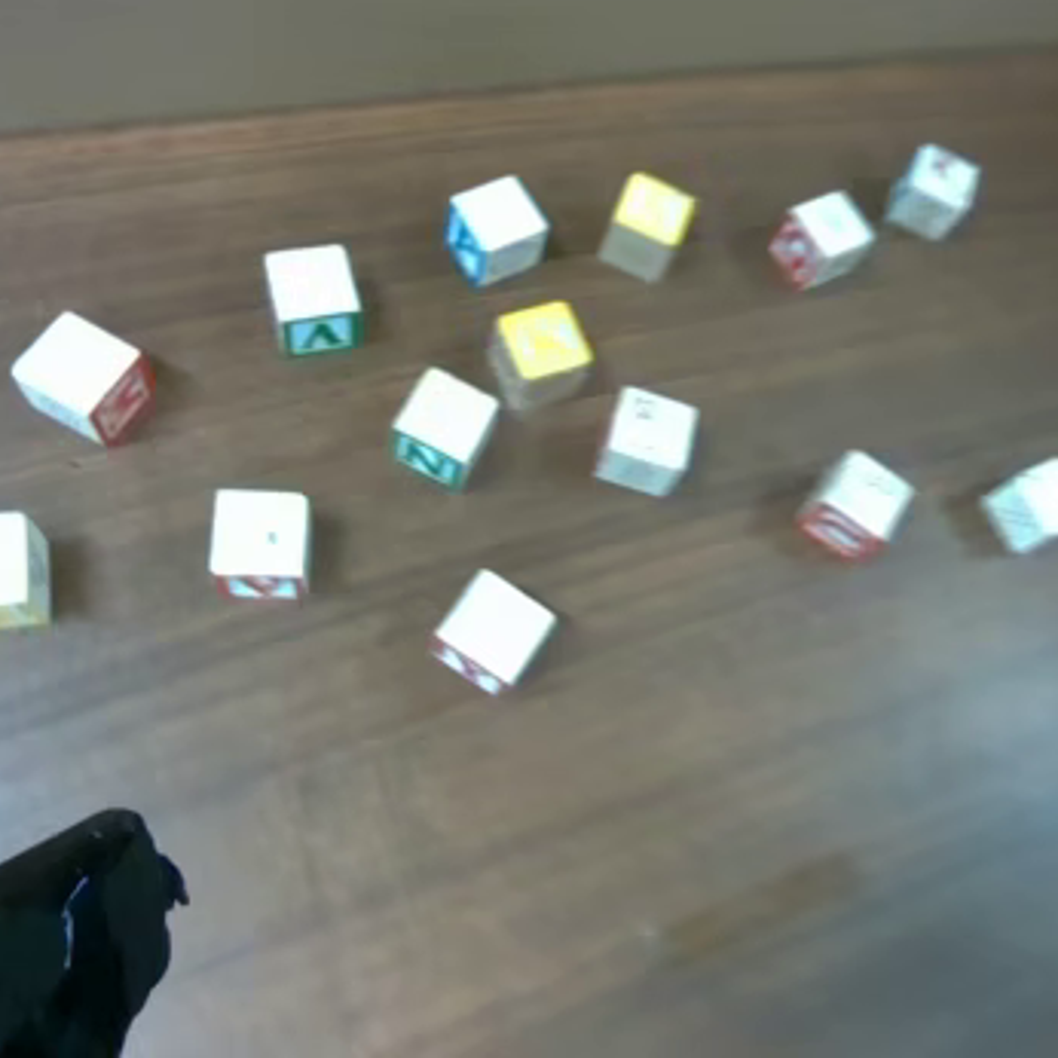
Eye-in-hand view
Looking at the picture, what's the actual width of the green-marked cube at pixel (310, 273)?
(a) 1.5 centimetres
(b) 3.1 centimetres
(b) 3.1 centimetres
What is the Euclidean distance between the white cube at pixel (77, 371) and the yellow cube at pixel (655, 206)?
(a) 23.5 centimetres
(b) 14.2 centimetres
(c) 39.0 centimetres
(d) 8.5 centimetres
(a) 23.5 centimetres
